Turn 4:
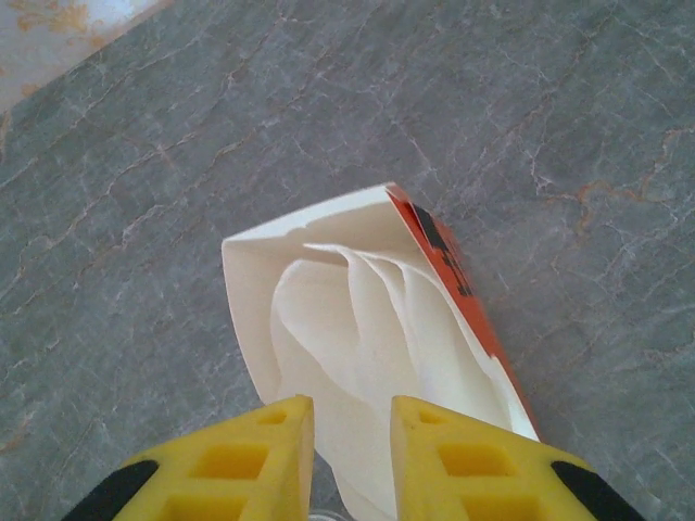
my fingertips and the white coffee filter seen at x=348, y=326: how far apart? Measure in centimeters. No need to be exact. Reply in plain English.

Roughly 4 centimeters.

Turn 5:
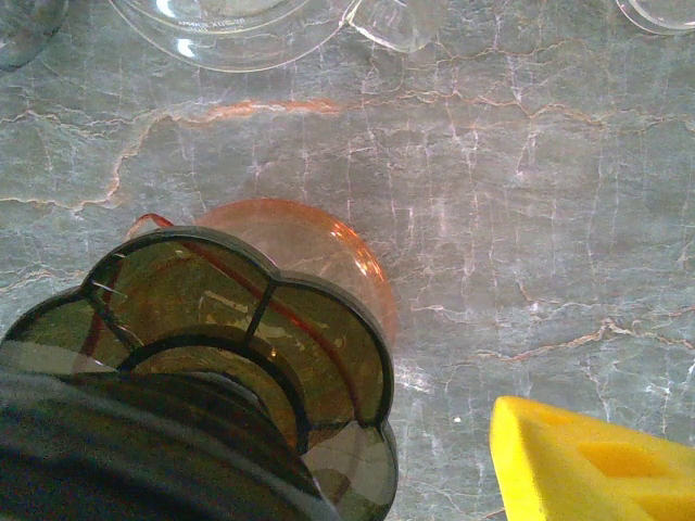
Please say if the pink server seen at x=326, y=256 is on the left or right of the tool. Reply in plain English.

Left, judging by the image.

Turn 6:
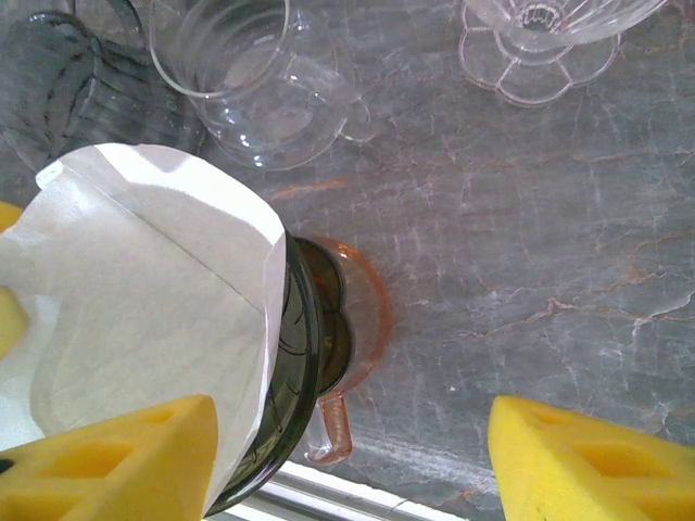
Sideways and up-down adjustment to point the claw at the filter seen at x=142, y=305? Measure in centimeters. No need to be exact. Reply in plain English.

6 centimeters to the left and 1 centimeter up.

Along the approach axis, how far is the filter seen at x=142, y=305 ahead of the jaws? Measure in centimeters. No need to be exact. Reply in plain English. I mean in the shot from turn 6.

About 4 centimeters, forward only.

